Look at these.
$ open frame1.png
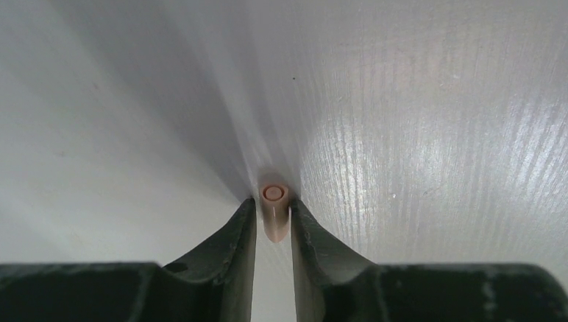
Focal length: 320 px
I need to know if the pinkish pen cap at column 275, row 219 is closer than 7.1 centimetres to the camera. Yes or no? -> no
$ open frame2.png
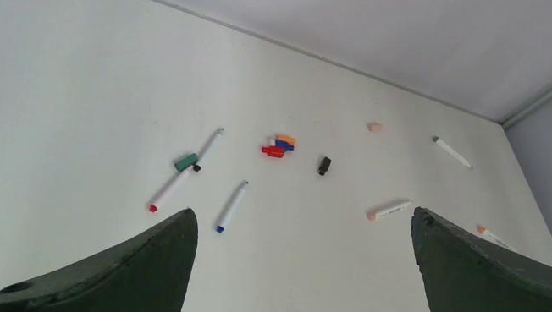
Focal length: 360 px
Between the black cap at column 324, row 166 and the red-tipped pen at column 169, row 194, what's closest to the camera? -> the red-tipped pen
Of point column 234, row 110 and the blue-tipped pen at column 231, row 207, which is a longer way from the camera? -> point column 234, row 110
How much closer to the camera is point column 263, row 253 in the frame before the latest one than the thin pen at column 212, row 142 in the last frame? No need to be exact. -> 34 centimetres
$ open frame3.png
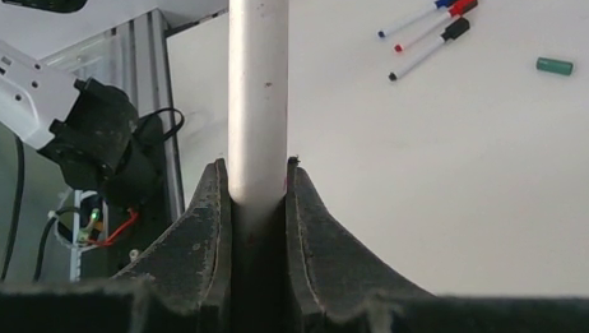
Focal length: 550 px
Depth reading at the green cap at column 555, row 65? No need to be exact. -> approx. 52 centimetres
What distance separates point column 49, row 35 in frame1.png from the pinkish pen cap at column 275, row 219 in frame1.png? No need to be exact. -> approx. 11 centimetres
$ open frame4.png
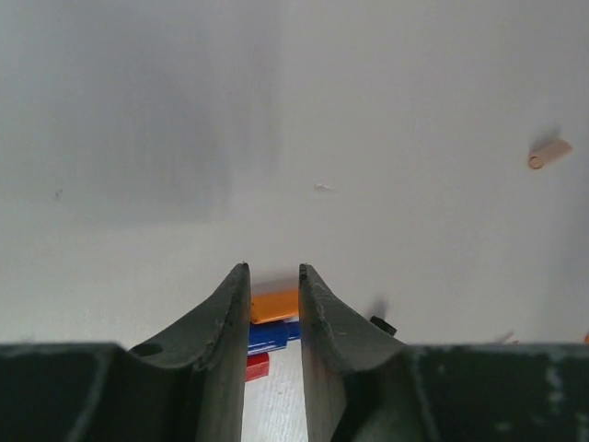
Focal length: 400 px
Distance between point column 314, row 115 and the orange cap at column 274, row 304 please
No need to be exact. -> approx. 9 centimetres
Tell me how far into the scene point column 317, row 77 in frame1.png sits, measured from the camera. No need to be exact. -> approx. 10 centimetres
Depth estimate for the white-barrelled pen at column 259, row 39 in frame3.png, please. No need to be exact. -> approx. 11 centimetres
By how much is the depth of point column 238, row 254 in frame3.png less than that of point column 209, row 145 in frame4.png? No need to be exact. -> 5 centimetres
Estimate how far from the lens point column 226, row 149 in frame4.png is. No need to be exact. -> approx. 15 centimetres
